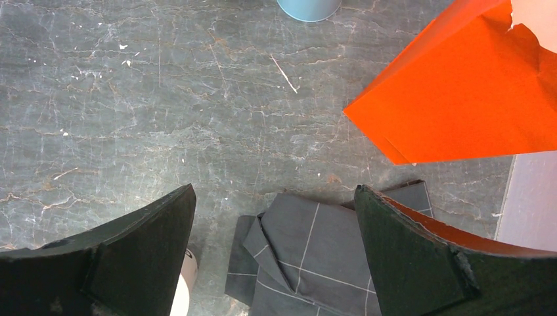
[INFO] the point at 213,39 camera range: 0.411 meters.
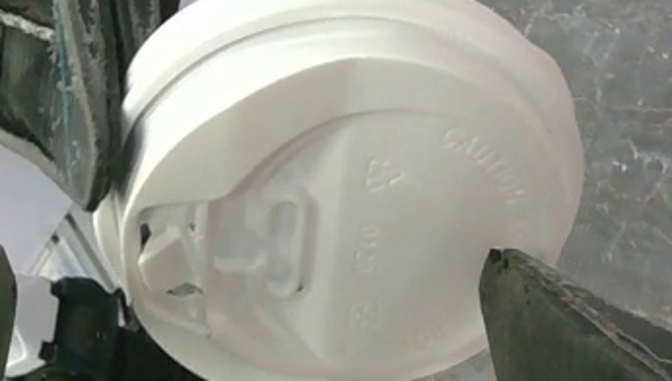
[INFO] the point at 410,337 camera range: 0.156 meters.
